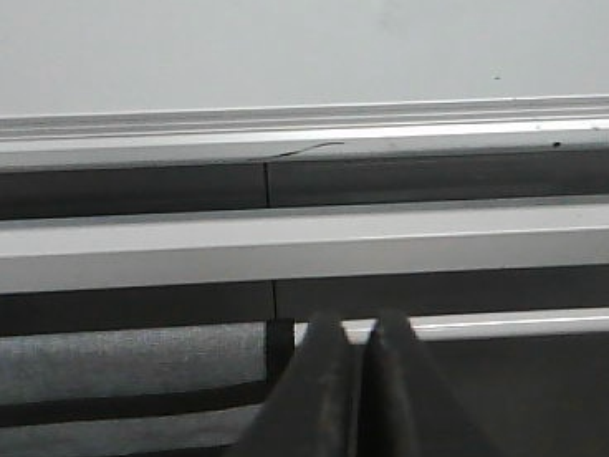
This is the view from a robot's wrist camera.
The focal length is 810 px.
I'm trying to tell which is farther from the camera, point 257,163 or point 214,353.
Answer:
Point 214,353
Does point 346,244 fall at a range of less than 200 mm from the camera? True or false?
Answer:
False
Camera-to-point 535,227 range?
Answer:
306 mm
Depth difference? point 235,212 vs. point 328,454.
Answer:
232 mm
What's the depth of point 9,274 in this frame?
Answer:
310 mm
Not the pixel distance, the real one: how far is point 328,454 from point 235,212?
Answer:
235 mm
